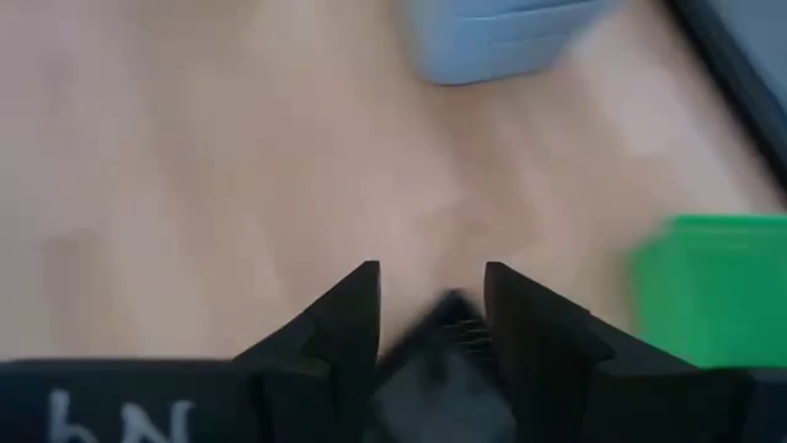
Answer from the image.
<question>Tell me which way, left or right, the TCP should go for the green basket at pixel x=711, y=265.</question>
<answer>The answer is right.</answer>
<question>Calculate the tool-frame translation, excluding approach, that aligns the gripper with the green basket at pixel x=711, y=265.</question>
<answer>Go 21.0 centimeters to the right and 7.0 centimeters down.</answer>
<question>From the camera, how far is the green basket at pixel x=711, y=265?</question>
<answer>Looks like 27.4 centimeters.</answer>
